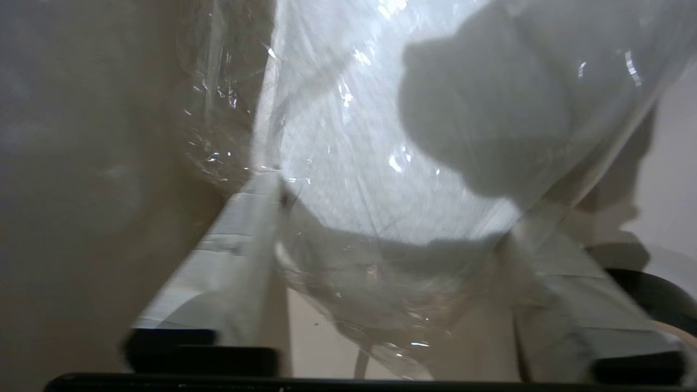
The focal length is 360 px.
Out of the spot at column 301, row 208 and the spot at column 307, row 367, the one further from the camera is the spot at column 307, row 367.
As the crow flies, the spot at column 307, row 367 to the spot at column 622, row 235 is 171 mm.
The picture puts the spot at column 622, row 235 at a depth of 149 mm.
